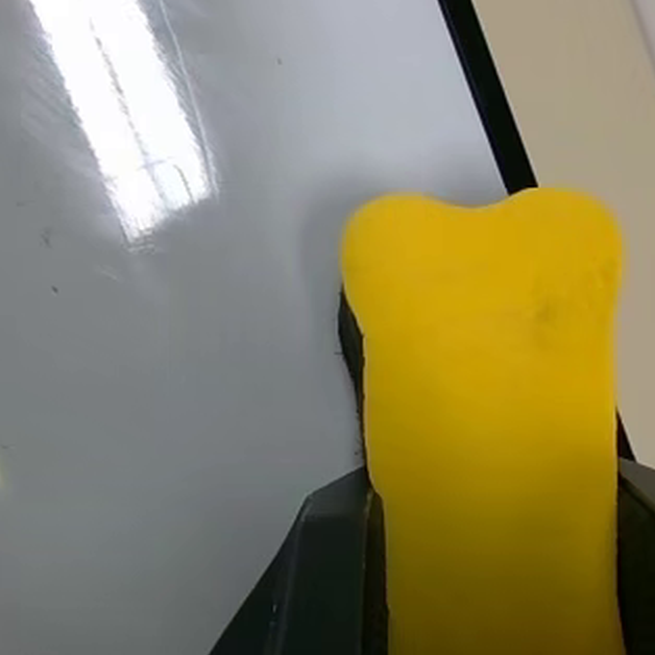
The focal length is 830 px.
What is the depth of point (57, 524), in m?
0.106
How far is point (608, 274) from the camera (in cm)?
9.4
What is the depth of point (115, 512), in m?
0.107
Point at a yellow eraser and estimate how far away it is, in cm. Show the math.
Pixel: (484, 307)
Opposite edges: (381, 497), (614, 490)
Apparent span = √((614 − 381)² + (497 − 490)²) = 233 px
Real span ≈ 2.5 cm
Distance = focal length × real span ÷ apparent span = 830 × 2.5 ÷ 233 = 8.9 cm
